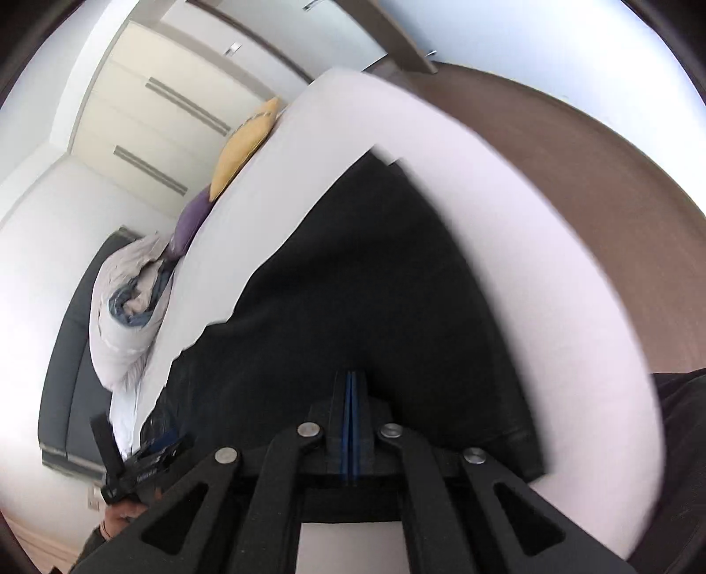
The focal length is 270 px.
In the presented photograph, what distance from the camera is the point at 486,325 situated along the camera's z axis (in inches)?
3.75

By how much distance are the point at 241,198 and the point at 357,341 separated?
1.991ft

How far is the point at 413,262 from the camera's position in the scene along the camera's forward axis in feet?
0.42

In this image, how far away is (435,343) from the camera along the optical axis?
10.7 centimetres

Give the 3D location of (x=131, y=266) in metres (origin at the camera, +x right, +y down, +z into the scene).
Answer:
(-1.074, -0.193, 0.996)

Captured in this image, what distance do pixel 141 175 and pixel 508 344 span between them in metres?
3.14

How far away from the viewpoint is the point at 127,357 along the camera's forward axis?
0.86 meters

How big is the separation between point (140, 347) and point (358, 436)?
47.64 inches

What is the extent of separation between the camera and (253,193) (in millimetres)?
498

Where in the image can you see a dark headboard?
(66, 353)

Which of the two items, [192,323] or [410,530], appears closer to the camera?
[410,530]

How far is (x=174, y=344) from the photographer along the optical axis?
0.55m

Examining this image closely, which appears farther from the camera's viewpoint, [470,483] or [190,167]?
[190,167]

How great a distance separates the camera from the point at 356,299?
0.473 feet

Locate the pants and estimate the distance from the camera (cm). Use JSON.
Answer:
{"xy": [353, 282], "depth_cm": 15.0}

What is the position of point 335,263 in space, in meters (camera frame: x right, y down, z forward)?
(-0.010, -0.026, 0.163)

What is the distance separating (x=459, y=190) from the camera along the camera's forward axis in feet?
0.44

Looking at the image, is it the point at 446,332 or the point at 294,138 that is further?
the point at 294,138

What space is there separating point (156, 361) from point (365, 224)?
948mm
